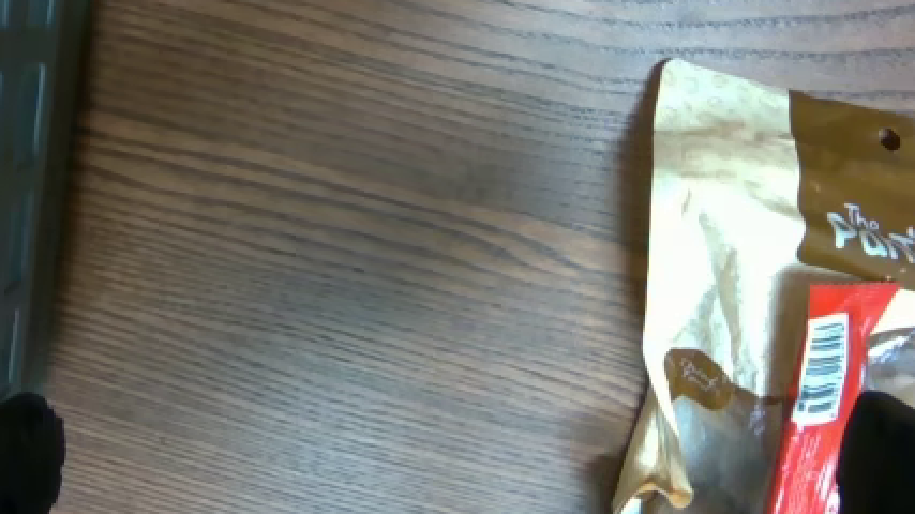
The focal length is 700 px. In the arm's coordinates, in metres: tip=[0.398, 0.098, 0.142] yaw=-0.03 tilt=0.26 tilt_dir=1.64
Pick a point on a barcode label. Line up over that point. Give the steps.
Barcode label: at (826, 339)
Going straight down, the gripper lands at: (445, 200)
Offset right in the picture ≈ 0.109 m
Offset up in the picture ≈ -0.029 m
Picture right, in the arm's axes = (cos(yaw), sin(yaw)) = (cos(-0.03), sin(-0.03)) = (1.000, -0.030)
Picture up, in the arm's axes = (-sin(yaw), cos(yaw)) = (0.030, 1.000)
Move = offset right · picture right + offset up · picture up = 0.109 · (1.000, -0.030) + (-0.029) · (0.030, 1.000) = (0.108, -0.032) m
Target = tip + move = (0.398, 0.098) + (0.108, -0.032) = (0.506, 0.066) m
Length of the move = √(0.108² + (-0.032)²) = 0.113 m
Already lined up (within 0.02 m)? 0.113 ≥ 0.02, so no
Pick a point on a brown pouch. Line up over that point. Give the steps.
Brown pouch: at (815, 189)
Going straight down, the gripper lands at: (445, 200)
Offset right in the picture ≈ 0.113 m
Offset up in the picture ≈ 0.010 m
Picture right, in the arm's axes = (cos(yaw), sin(yaw)) = (cos(-0.03), sin(-0.03)) = (1.000, -0.030)
Picture up, in the arm's axes = (-sin(yaw), cos(yaw)) = (0.030, 1.000)
Move = offset right · picture right + offset up · picture up = 0.113 · (1.000, -0.030) + 0.010 · (0.030, 1.000) = (0.113, 0.007) m
Target = tip + move = (0.398, 0.098) + (0.113, 0.007) = (0.511, 0.105) m
Length of the move = √(0.113² + 0.007²) = 0.113 m
Already lined up (within 0.02 m)? 0.113 ≥ 0.02, so no
